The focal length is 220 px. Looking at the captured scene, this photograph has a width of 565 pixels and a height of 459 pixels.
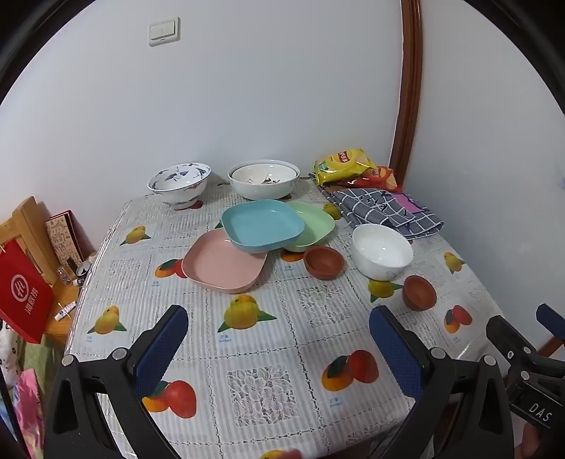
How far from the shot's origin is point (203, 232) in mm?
461

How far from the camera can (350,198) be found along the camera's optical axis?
50.0 centimetres

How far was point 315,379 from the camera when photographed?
0.243m

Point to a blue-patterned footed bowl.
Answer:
(179, 184)

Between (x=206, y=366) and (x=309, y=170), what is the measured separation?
0.662 m

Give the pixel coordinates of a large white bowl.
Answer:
(263, 183)

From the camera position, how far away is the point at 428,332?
284 millimetres

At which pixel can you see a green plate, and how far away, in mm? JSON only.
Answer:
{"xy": [311, 226], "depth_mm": 485}

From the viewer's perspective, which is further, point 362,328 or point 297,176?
point 297,176

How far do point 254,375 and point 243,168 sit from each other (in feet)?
1.809

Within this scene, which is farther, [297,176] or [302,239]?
[297,176]

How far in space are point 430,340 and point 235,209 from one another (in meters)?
0.446

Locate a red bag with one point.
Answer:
(22, 295)

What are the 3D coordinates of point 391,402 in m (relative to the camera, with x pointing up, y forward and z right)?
(-0.210, 0.205, 0.151)

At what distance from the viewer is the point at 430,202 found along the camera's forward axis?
63.4 centimetres

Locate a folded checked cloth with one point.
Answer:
(385, 210)

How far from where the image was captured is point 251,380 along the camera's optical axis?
0.784ft

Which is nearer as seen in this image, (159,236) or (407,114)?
(159,236)

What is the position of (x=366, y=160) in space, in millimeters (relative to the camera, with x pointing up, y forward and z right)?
(253, 576, 258)

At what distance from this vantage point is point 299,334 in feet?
0.966

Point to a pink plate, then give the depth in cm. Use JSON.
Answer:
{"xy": [223, 265], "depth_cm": 38.8}

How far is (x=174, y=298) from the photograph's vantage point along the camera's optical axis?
0.329 meters

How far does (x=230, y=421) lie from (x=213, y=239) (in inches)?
12.97
